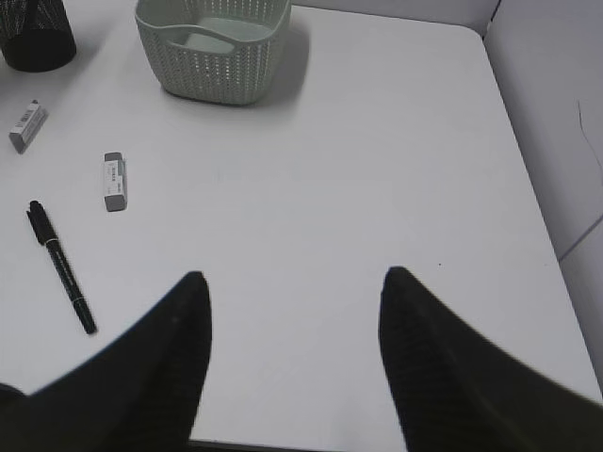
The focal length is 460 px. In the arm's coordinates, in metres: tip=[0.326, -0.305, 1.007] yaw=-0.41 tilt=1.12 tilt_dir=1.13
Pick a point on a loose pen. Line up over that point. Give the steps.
Loose pen: pixel (61, 267)
Where the gripper would land: below the image
Gap right in the image ≈ -0.165 m
Gap up in the image ≈ 0.140 m
Image right, in the arm's axes = (cos(yaw), sin(yaw)) = (cos(-0.41), sin(-0.41)) = (0.917, -0.399)
Image up, in the arm's axes = (-sin(yaw), cos(yaw)) = (0.399, 0.917)
Move = gap right × image right + gap up × image up = -0.165 × (0.917, -0.399) + 0.140 × (0.399, 0.917) = (-0.095, 0.194) m
Goal = tip + move = (0.326, -0.305) + (-0.095, 0.194) = (0.231, -0.111) m
Length of the move = √((-0.095)² + 0.194²) = 0.216 m
Lined up to begin with (within 0.02 m)? 0.216 ≥ 0.02, so no
